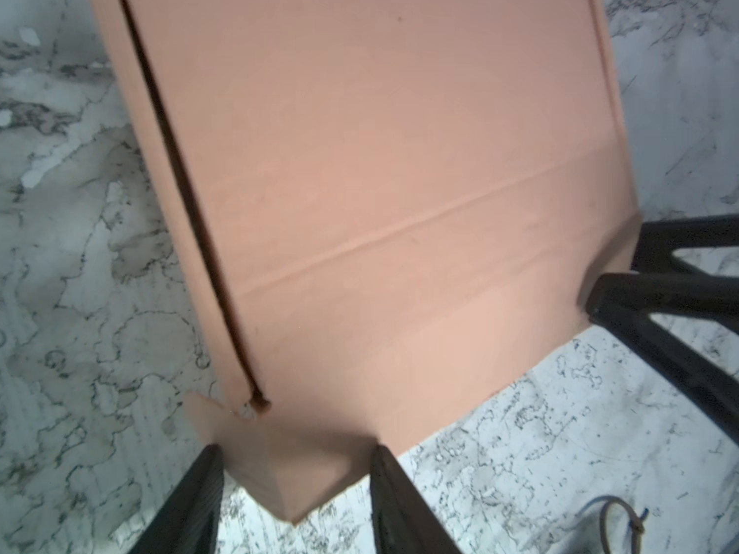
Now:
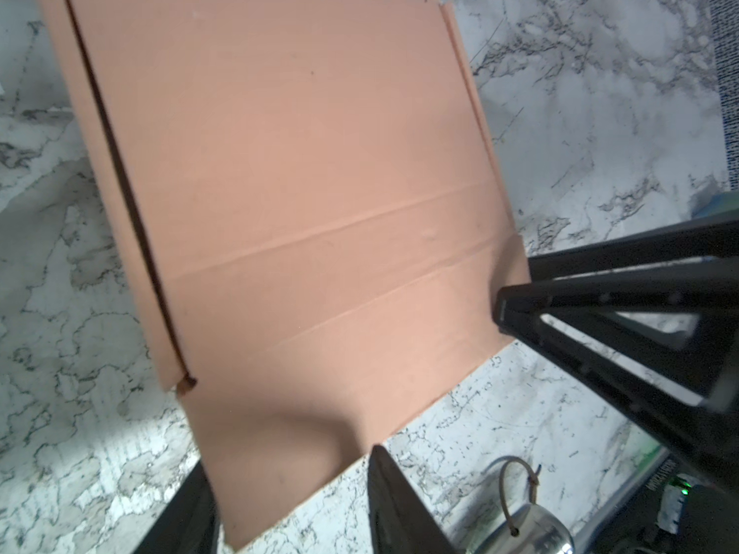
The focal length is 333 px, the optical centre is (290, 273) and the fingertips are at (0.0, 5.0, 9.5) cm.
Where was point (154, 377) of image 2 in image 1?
[207, 392]
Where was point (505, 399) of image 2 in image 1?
[605, 427]
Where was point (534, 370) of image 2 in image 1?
[639, 393]
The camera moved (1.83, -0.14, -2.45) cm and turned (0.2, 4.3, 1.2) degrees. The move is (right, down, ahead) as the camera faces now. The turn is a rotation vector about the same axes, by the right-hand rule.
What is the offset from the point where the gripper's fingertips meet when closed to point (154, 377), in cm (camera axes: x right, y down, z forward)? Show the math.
Match in image 1: (207, 392)
Lens distortion: small
With the camera's turn undone = (207, 392) rotated by (-0.2, -4.3, -1.2) degrees = (182, 398)
Parallax in x = 182 − 154 = 28 px
Pixels from centre = 182 − 290 = -108 px
Depth = (focal length × move right − pixels from centre × move ahead) / parallax = (333 × 1.83 − (-108) × (-2.45)) / 28 = (609.39 − 264.6) / 28 = 344.79 / 28 = 12.3 cm
Right of the camera ≈ -5.0 cm
Down from the camera ≈ 3.6 cm
From the fingertips = (right, down, depth) − fingertips = (-5.0, 3.6, 12.3) − (0.0, 5.0, 9.5) = (-5.0, -1.4, 2.8) cm
Would closing now pinch that exact spot? no
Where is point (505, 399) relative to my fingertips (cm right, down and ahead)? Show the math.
Match in image 1: (605, 427)
Lens distortion: small
With the camera's turn undone = (605, 427) rotated by (-0.2, -4.3, -1.2) degrees = (564, 413)
Parallax in x = 564 − 505 = 59 px
Pixels from centre = 564 − 290 = 274 px
Depth = (focal length × move right − pixels from centre × move ahead) / parallax = (333 × 1.83 − 274 × (-2.45)) / 59 = (609.39 − (-671.3)) / 59 = 1280.69 / 59 = 21.7 cm
Right of the camera ≈ 14.0 cm
Down from the camera ≈ 7.7 cm
From the fingertips = (right, down, depth) − fingertips = (14.0, 7.7, 21.7) − (0.0, 5.0, 9.5) = (14.0, 2.7, 12.2) cm
Would closing now pinch that exact spot? no
